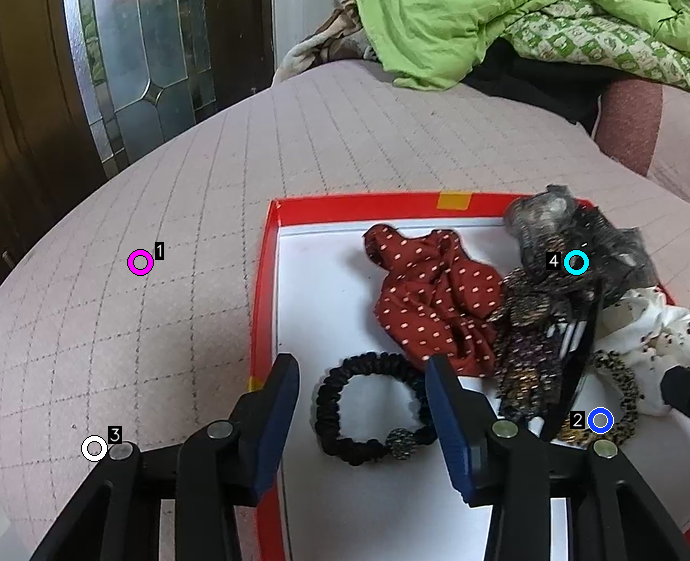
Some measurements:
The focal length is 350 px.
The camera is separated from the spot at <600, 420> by 13.5 centimetres.
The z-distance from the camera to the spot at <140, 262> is 22.1 centimetres.
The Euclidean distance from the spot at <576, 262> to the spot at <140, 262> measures 28.8 centimetres.
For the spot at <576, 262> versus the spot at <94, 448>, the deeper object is the spot at <576, 262>.
